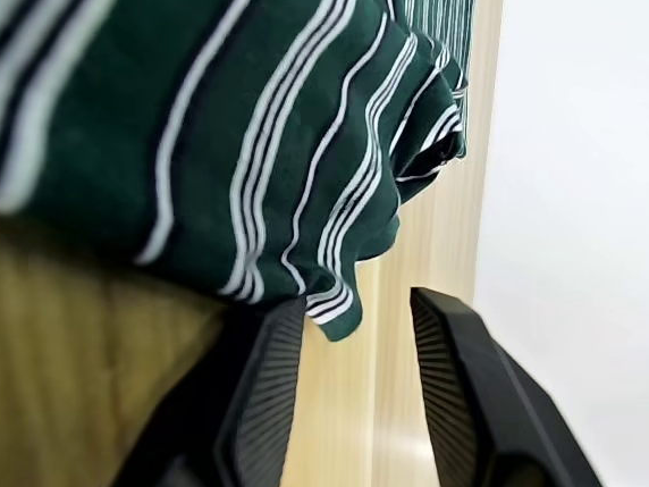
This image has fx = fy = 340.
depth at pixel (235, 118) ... 7.4cm.
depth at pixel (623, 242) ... 56.6cm.
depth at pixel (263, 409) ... 6.5cm.
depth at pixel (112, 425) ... 6.8cm.
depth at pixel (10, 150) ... 4.8cm.
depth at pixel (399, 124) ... 14.4cm.
